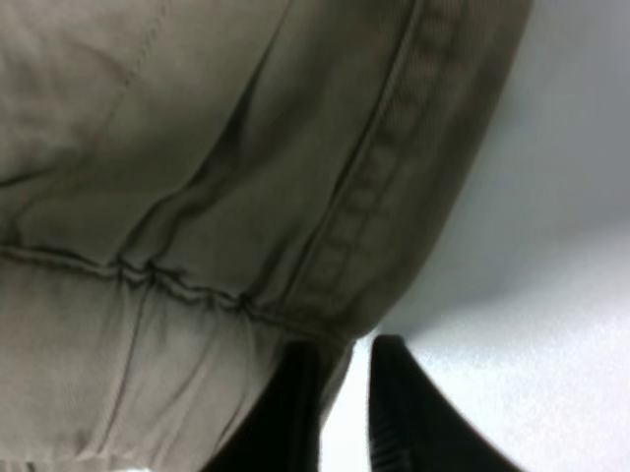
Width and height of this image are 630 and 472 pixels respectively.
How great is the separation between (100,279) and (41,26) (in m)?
0.048

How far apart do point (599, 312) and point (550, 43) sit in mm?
54

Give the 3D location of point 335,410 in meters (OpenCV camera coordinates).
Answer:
(0.005, 0.040, 0.135)

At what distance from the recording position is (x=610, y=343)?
123mm

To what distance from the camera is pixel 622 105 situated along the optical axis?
0.108 meters

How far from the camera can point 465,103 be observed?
0.357 ft

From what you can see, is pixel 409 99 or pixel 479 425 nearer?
pixel 409 99

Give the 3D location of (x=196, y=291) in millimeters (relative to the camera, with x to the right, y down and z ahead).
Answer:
(-23, 11, 116)

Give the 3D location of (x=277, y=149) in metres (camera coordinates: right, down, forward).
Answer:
(-0.007, -0.016, 0.112)

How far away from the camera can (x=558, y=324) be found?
0.122 meters

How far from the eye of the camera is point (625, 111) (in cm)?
10.8

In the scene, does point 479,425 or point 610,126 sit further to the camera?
point 479,425

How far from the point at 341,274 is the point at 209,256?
0.026 metres

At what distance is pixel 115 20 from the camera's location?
0.357ft

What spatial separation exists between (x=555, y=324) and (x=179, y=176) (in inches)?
3.16

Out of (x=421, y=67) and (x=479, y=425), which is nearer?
(x=421, y=67)

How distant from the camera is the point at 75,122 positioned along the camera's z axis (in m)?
0.113

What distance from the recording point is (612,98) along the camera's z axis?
108 mm

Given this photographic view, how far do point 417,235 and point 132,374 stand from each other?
0.062 m

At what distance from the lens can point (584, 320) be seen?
122mm

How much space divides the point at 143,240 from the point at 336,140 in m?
0.041
